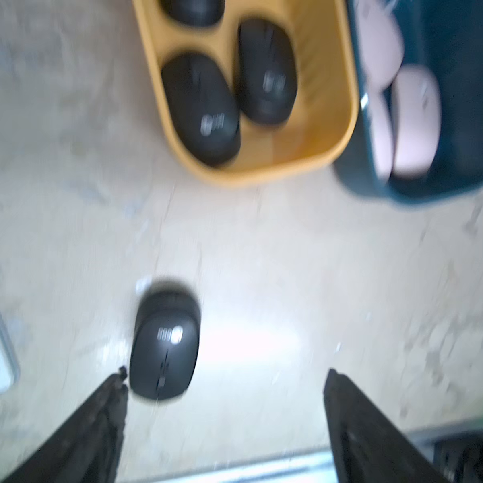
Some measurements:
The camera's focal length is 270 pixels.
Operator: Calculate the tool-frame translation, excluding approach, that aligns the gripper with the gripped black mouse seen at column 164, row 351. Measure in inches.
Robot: 2.3 inches to the left and 3.8 inches down
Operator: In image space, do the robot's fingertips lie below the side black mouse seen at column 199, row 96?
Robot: yes
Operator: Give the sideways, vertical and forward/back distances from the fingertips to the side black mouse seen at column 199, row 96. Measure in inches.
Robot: 1.1 inches to the left, 3.3 inches up and 7.4 inches forward
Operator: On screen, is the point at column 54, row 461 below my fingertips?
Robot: yes
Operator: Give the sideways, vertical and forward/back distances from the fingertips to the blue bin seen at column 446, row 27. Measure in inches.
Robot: 9.1 inches to the right, 5.7 inches up and 11.5 inches forward
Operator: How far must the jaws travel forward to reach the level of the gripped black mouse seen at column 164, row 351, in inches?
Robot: roughly 3.9 inches
